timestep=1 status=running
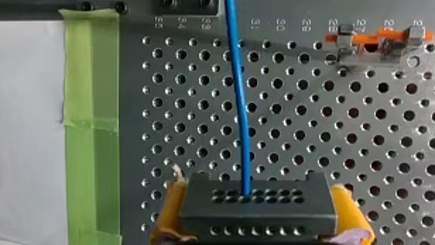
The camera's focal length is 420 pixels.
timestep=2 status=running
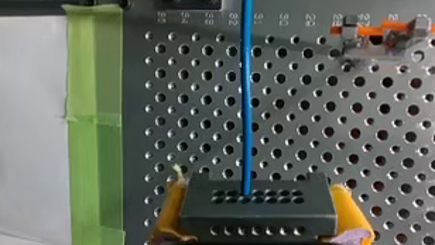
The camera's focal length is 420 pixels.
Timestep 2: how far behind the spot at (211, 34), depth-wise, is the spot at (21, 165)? 5.9 centimeters
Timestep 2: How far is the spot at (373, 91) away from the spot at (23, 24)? 30.0 centimeters
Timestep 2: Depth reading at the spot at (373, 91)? 31.4 centimeters
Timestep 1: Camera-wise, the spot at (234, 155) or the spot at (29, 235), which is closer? the spot at (234, 155)
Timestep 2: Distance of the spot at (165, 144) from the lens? 36.3 centimeters
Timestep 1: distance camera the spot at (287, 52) 32.9 centimeters
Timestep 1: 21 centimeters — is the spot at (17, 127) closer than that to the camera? no
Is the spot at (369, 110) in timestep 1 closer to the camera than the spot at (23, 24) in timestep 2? yes
